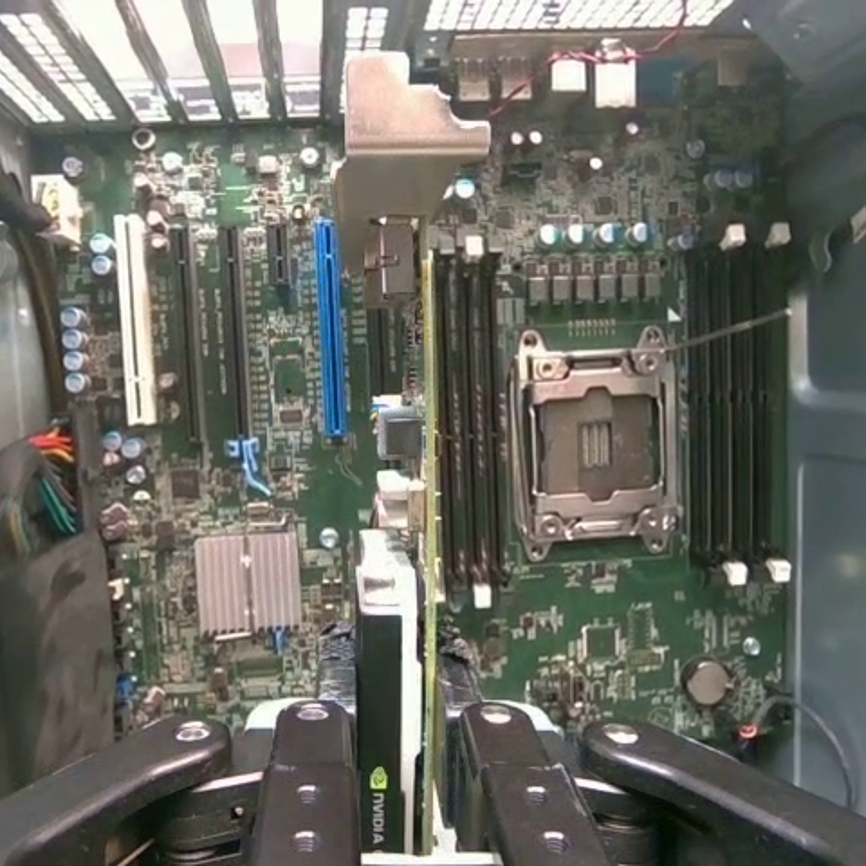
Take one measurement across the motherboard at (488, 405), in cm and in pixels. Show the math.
Real span ~ 30.7 cm
Endpoints: (95, 415), (782, 399)
Span in pixels = sqrt((782 - 95)**2 + (415 - 399)**2) = 687 px
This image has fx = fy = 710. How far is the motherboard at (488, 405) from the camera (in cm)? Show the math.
Distance from the camera = focal length * real span / span in pixels = 710 * 30.7 / 687 = 31.7 cm
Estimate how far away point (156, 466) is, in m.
0.309
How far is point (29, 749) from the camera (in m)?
0.213
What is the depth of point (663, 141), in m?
0.312
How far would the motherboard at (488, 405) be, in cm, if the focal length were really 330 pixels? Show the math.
Distance from the camera = focal length * real span / span in pixels = 330 * 30.7 / 687 = 14.7 cm
